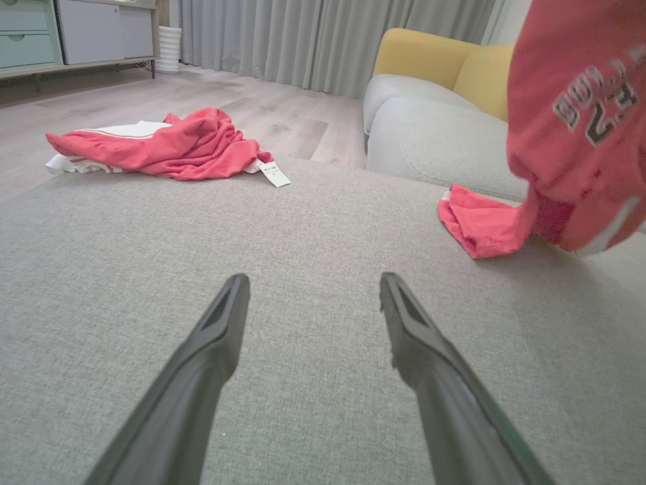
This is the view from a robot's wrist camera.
* **pixel (90, 294) depth:** 203 millimeters
* **pixel (29, 376)/pixel (157, 208) closer to camera:** pixel (29, 376)
* **pixel (291, 285) depth:** 234 millimeters
